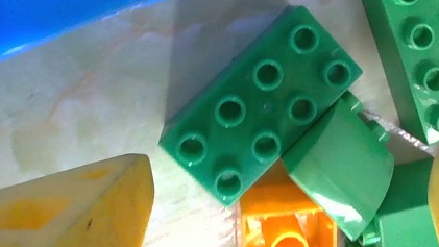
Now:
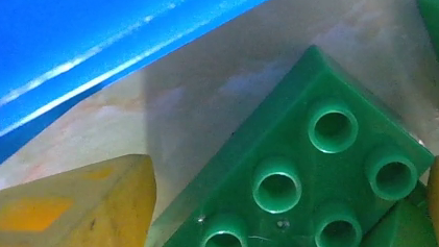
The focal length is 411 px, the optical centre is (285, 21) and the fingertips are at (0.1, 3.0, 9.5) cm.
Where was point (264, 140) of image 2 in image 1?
[259, 49]
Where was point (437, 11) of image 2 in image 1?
out of view
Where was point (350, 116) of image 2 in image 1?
[315, 32]
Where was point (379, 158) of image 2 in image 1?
[330, 63]
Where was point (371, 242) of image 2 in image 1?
[322, 118]
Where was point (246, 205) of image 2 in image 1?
[245, 88]
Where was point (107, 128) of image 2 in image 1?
[146, 49]
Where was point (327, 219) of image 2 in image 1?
[297, 97]
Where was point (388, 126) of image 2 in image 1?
[337, 46]
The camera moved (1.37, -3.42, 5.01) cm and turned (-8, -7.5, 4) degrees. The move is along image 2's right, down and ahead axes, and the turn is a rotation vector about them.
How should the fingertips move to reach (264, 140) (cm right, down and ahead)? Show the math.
In image 1: (259, 49)
Lens distortion: small
With the camera's turn undone = (259, 49) rotated by (8, 7.5, -4) degrees = (313, -9)
Disparity in y = -9 - 140 = -149 px
Pixels from centre = -9 - 21 = -30 px
Depth = (focal length * move down - pixels from centre * move ahead) / disparity = (411 * (-3.42) - (-30) * 5.01) / (-149) = (-1405.62 - (-150.3)) / (-149) = -1255.32 / (-149) = 8.4 cm
Right of the camera = (x - centre x) * depth / focal length = (264 - 285) * 8.4 / 411 = -0.4 cm
Down from the camera = (y - centre y) * depth / focal length = (140 - 21) * 8.4 / 411 = 2.4 cm
Offset = (right, down, depth) - fingertips = (-0.4, 2.4, 8.4) - (0.1, 3.0, 9.5) = (-0.5, -0.6, -1.1) cm
Would the fingertips close on that exact spot? yes
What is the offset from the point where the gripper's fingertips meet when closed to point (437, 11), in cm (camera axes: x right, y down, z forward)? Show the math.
In image 1: out of view, so can't triangulate
Estimated depth: about 8.7 cm
Right of the camera = (x - centre x) * depth / focal length = (437 - 285) * 8.7 / 411 = 3.2 cm
Down from the camera = (y - centre y) * depth / focal length = (11 - 21) * 8.7 / 411 = -0.2 cm
Offset = (right, down, depth) - fingertips = (3.2, -0.2, 8.7) - (0.1, 3.0, 9.5) = (3.1, -3.2, -0.8) cm
Would the fingertips close on that exact spot? no
